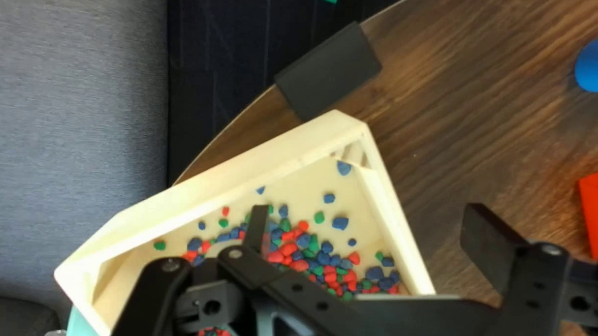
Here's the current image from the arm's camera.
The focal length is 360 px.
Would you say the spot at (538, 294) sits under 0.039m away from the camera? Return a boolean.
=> False
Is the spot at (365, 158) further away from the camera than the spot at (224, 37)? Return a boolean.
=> False
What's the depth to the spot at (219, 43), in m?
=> Roughly 1.166m.
